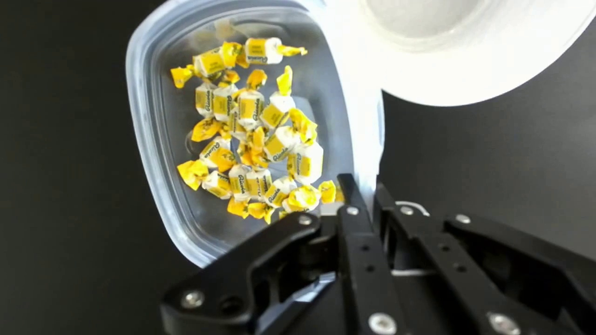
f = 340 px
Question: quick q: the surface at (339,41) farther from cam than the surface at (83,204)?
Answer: no

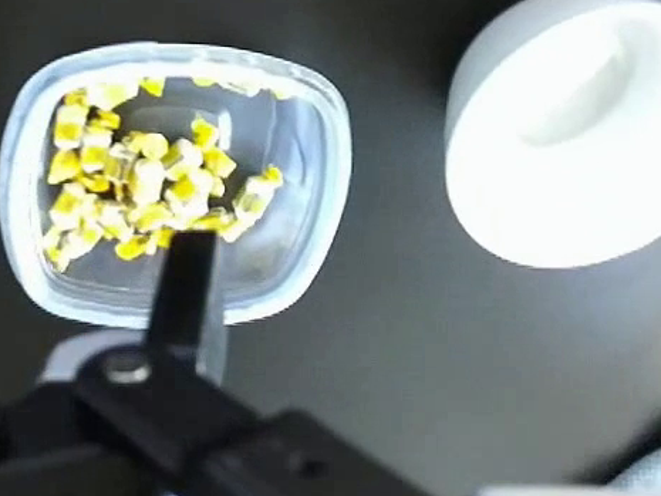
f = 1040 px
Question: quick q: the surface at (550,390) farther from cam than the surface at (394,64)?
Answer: yes

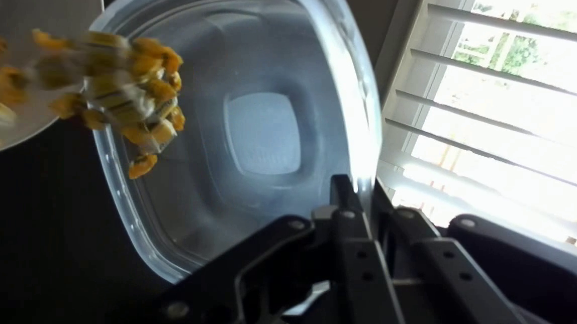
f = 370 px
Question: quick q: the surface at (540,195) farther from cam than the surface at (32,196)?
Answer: yes

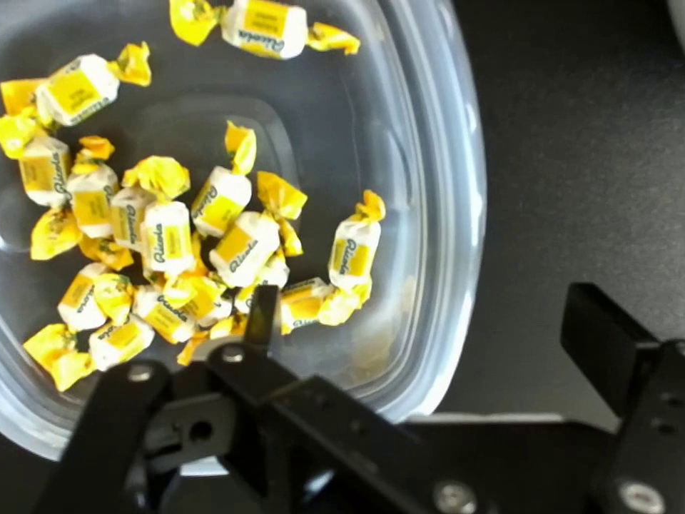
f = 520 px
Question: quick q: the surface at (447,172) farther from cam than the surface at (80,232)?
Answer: no

